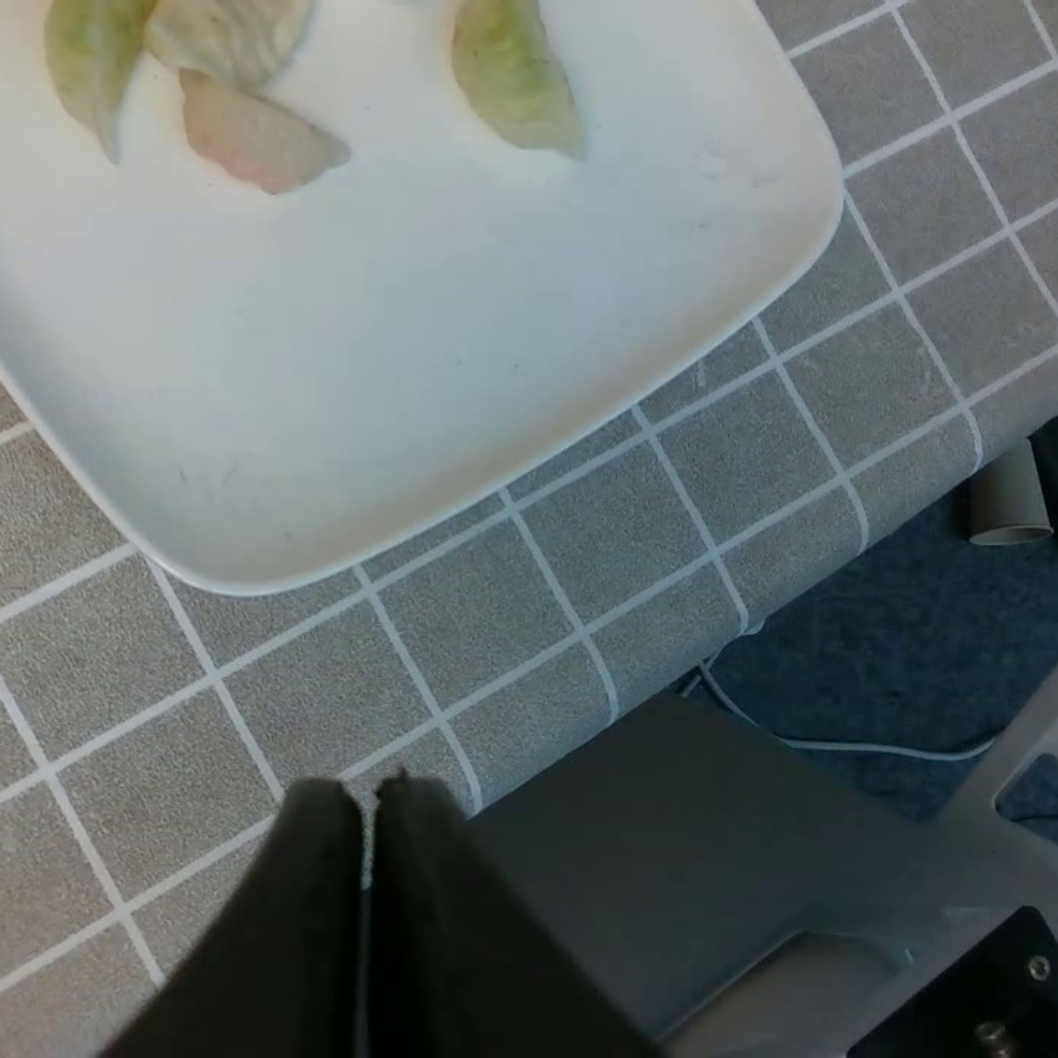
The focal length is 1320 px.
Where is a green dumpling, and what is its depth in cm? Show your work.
Position in the image: (106, 53)
Endpoints: (46, 59), (128, 79)
Apparent size = sqrt((128 - 46)**2 + (79 - 59)**2) = 84 px
Real size ~ 2.0 cm
Depth = focal length * real size / apparent size = 1320 * 2.0 / 84 = 31.4 cm
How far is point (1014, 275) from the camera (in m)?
0.421
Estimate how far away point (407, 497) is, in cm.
34.7
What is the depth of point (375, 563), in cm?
35.4
